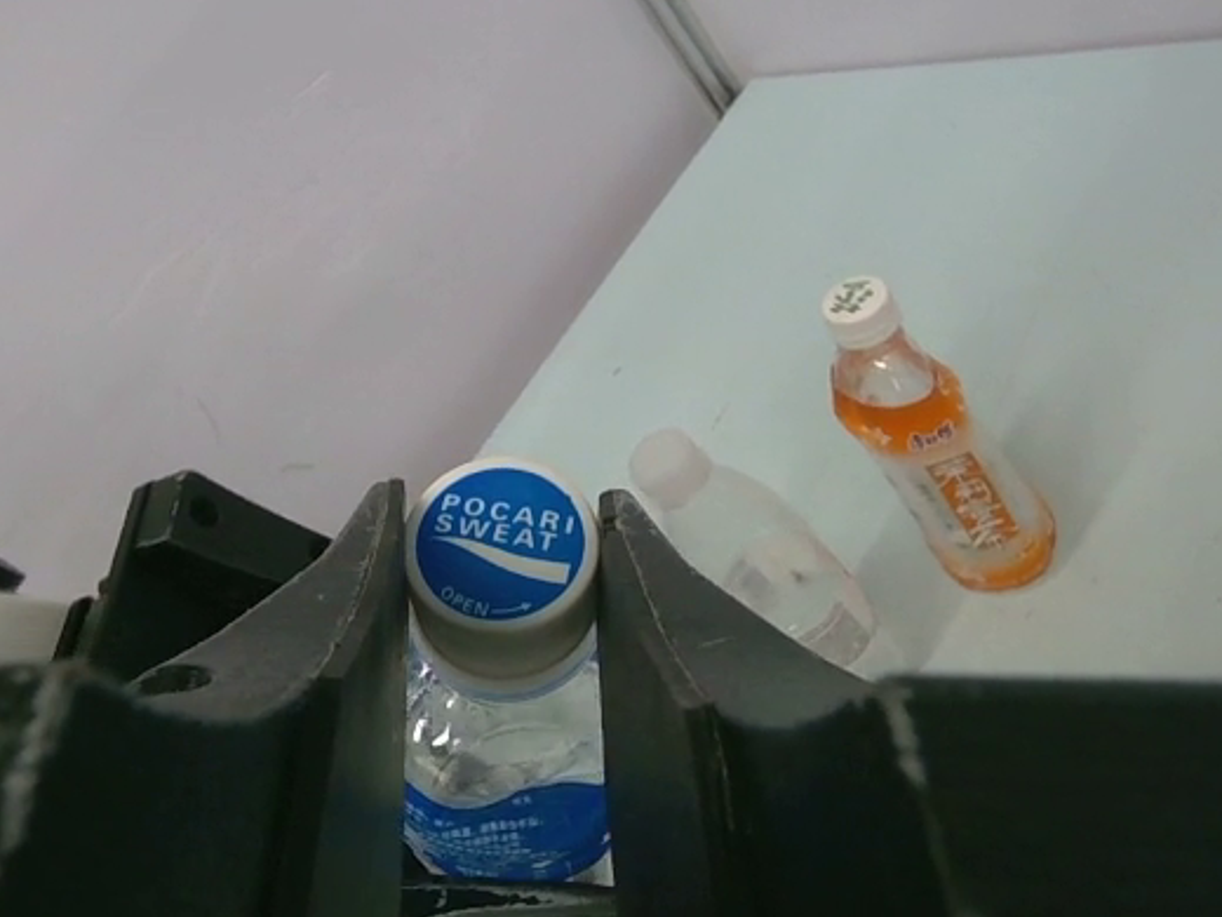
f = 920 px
Query: the cap at (861,309) how wide
Report lengths in metres.
Result: 0.027 m
Query: How far off is the bottle at (985,525) from the cap at (861,309) in metres?
Result: 0.147 m
Query: Let's figure out how wide the bottle at (985,525) is. Report lengths in metres.
Result: 0.047 m
